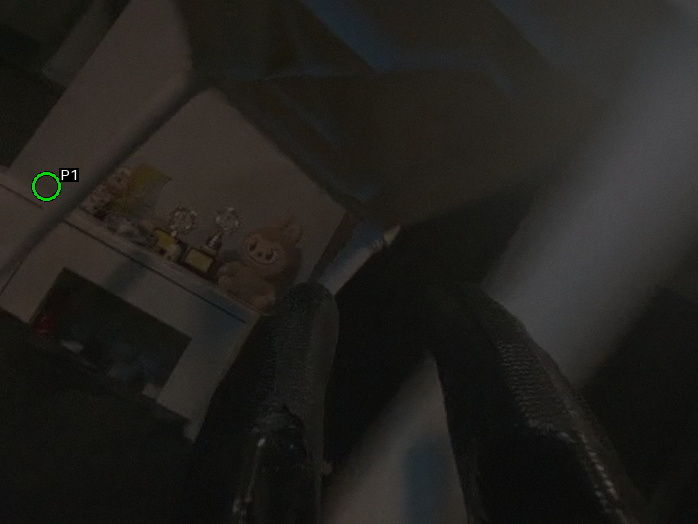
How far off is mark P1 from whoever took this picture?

About 99.9 centimetres.

